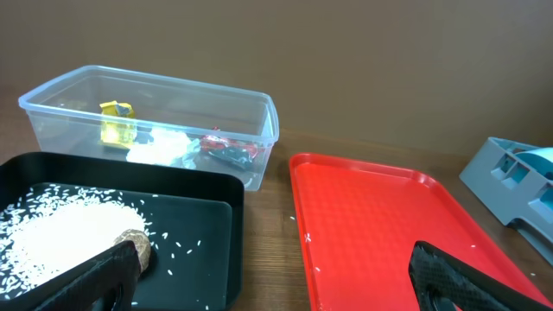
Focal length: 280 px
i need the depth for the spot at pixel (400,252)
About 14.6 inches.
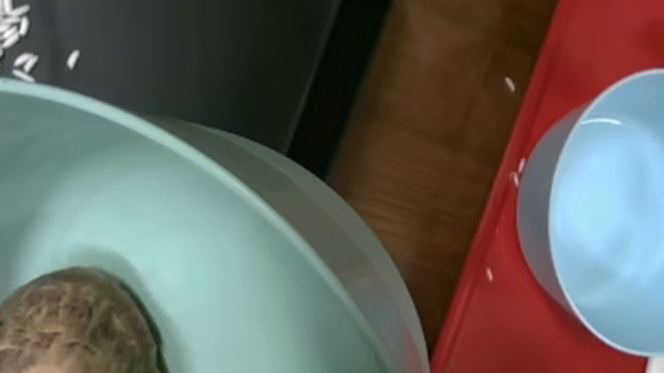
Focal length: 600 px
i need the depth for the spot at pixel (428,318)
About 10.1 inches.
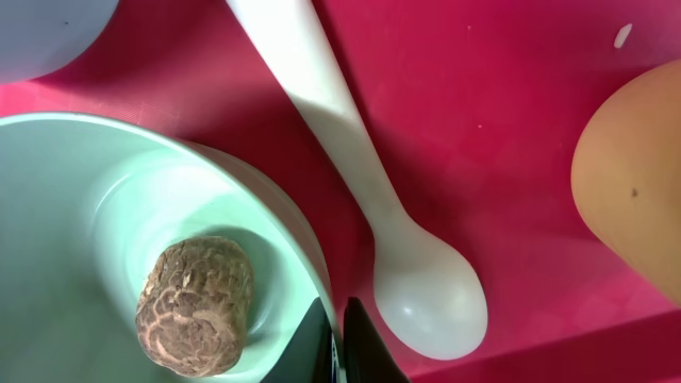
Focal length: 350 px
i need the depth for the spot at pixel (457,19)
About 3.9 inches.
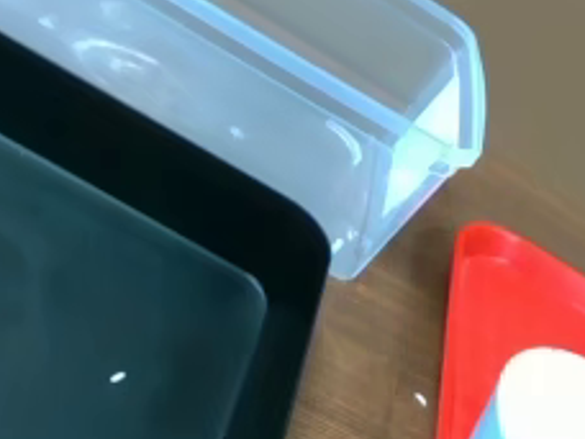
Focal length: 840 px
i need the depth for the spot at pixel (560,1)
About 22.1 inches.
